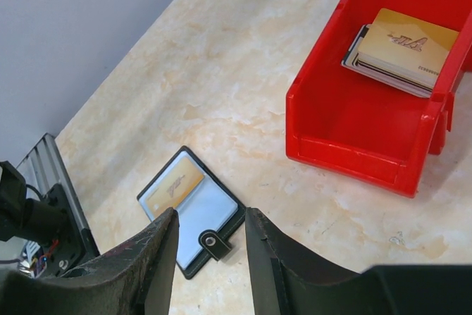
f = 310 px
If you measured the tan credit card at column 182, row 179 with a tape, what would you get along its longest side?
Best guess, 86 millimetres.
